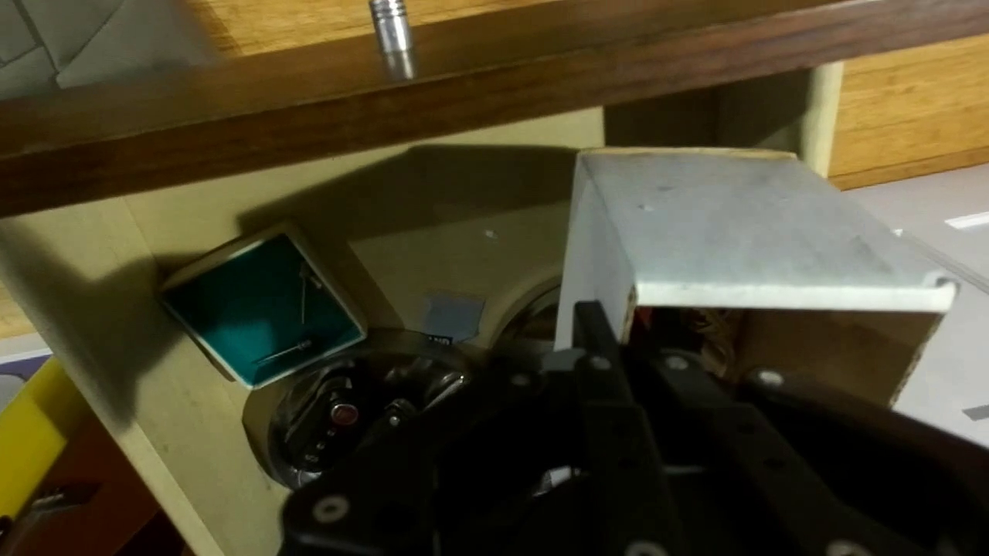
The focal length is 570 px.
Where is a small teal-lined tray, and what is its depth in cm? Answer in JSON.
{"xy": [247, 308], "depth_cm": 28.0}
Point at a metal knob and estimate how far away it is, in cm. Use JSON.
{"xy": [392, 31], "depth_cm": 18.4}
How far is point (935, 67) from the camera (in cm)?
132.4
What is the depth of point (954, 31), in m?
0.151
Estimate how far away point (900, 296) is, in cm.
12.9
